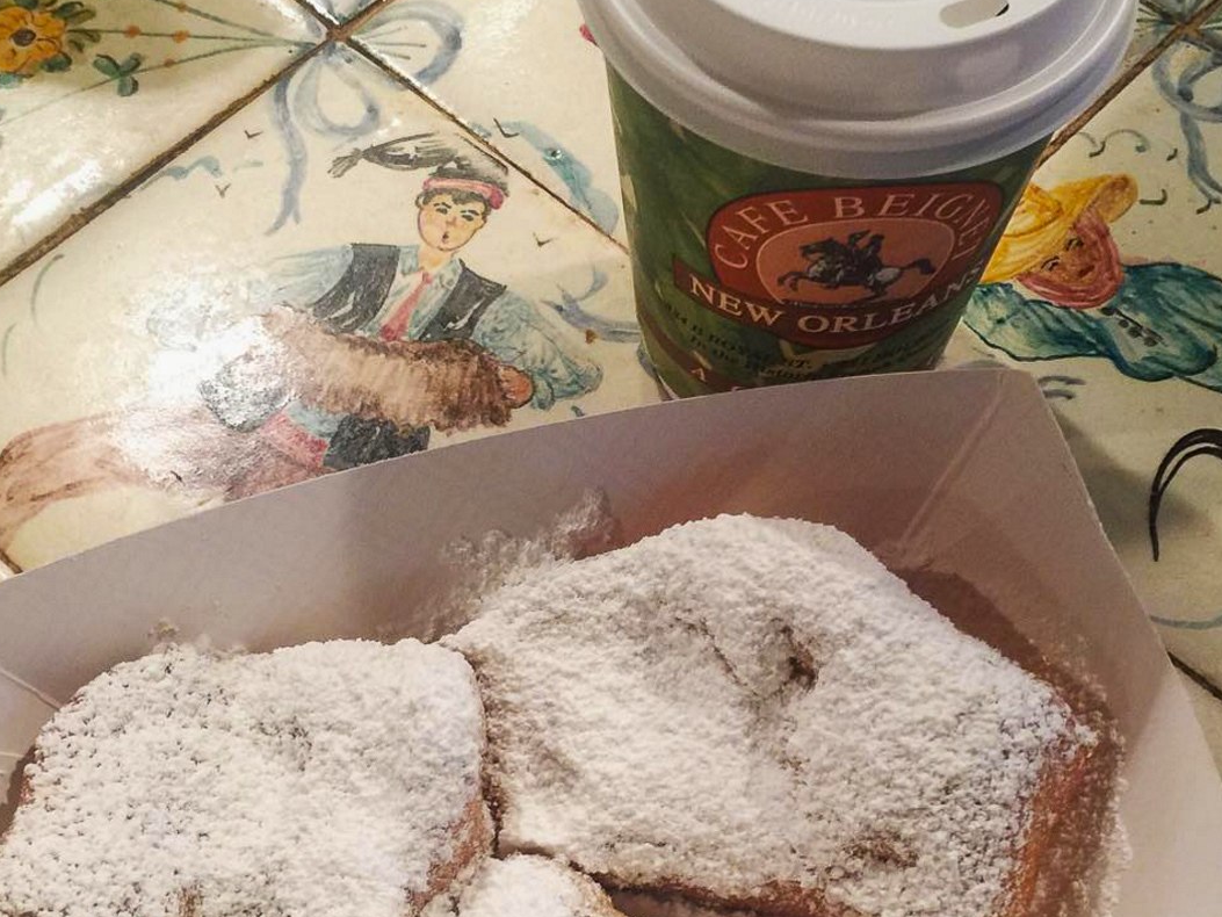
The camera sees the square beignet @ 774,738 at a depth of 30 cm.
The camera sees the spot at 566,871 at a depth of 30 cm.
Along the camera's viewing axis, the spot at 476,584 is 33 cm out.
